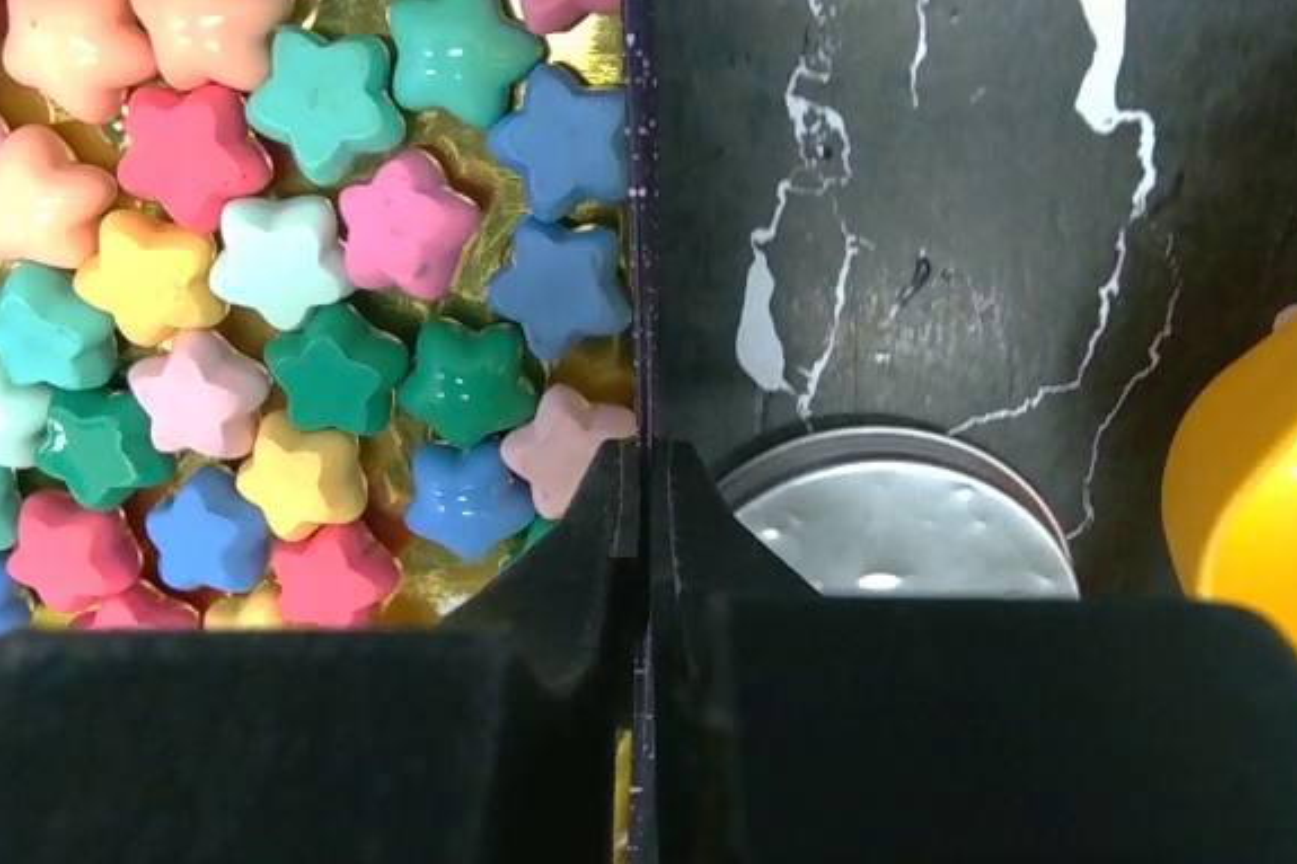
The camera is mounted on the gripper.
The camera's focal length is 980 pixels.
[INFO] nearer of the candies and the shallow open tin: the shallow open tin
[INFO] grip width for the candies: 0.9 inches
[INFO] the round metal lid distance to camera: 7.1 inches
